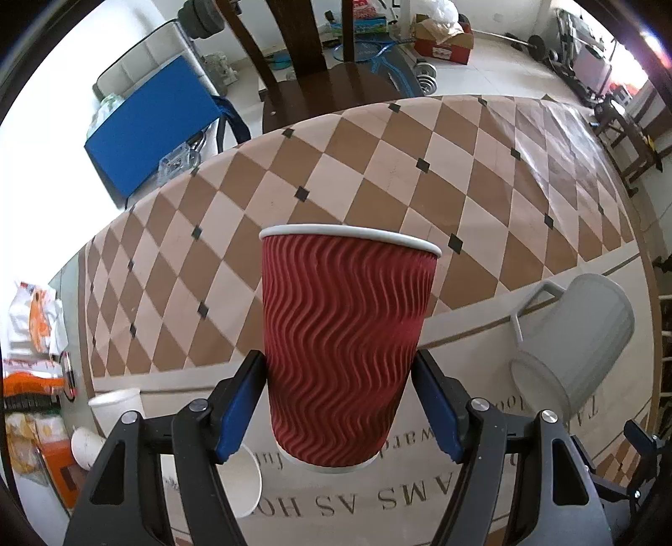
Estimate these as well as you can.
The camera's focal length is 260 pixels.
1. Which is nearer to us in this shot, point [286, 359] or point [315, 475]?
point [286, 359]
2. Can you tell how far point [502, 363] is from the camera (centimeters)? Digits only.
18
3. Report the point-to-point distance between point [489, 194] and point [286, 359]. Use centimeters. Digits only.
24
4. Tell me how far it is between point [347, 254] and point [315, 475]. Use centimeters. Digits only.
21
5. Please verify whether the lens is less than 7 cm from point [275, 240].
no
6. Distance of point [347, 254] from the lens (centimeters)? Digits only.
8
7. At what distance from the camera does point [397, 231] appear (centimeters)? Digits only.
22
